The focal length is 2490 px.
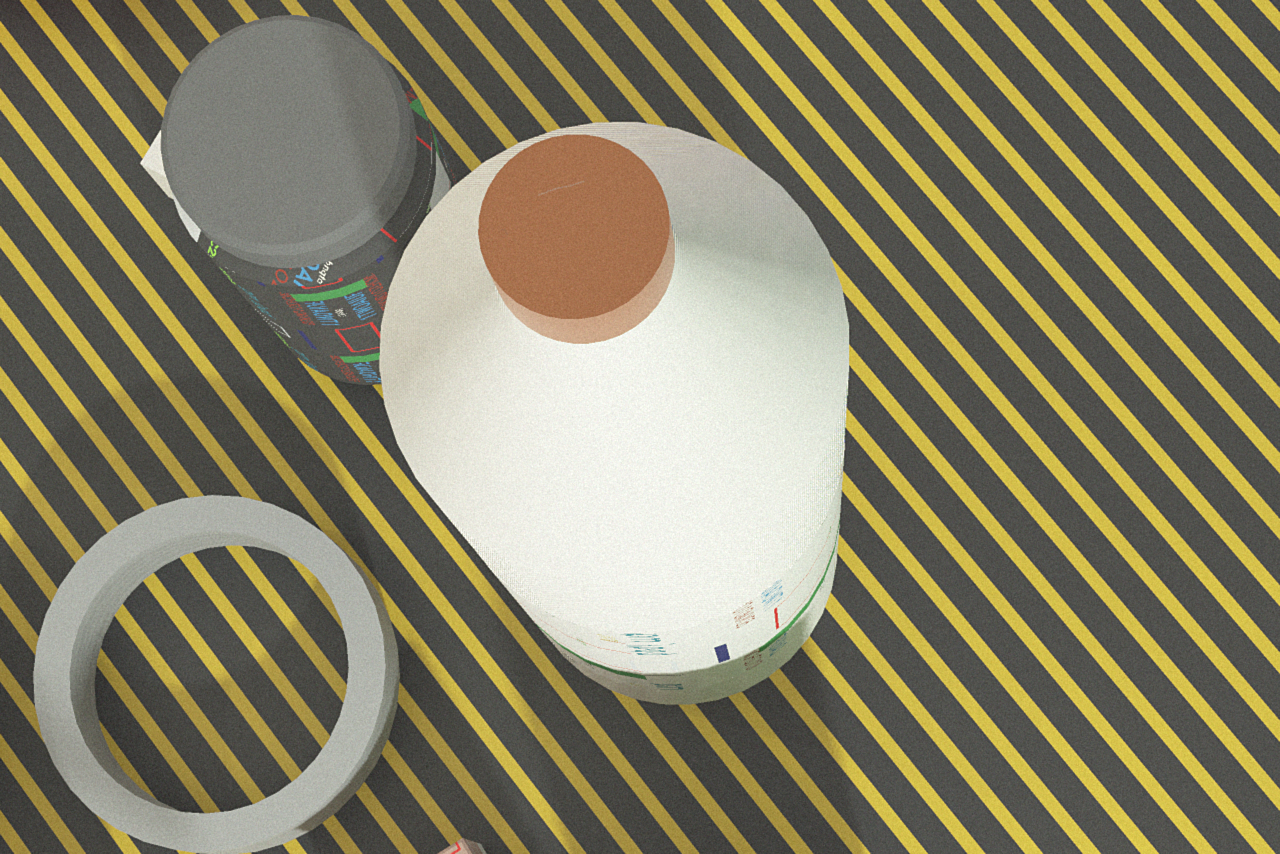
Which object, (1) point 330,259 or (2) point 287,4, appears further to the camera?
(2) point 287,4

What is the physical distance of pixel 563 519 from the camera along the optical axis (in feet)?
1.452

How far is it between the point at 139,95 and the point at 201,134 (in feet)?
0.503

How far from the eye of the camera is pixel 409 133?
584 mm

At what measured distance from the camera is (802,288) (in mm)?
448

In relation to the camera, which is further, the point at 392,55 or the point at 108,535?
the point at 392,55

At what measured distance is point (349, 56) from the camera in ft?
1.924

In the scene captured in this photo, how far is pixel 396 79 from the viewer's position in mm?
586

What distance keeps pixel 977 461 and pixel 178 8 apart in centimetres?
26.9

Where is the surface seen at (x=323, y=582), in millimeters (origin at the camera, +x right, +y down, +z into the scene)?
(-85, 42, 671)

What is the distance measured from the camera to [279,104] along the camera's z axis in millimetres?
585

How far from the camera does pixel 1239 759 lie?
66.8 cm

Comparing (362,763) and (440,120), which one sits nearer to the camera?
(362,763)

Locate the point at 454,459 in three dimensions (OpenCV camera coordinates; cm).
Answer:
(-3.3, 0.6, 44.7)

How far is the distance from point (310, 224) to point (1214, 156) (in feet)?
0.890

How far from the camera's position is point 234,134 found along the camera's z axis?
584 mm

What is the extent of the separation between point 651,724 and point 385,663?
0.075m
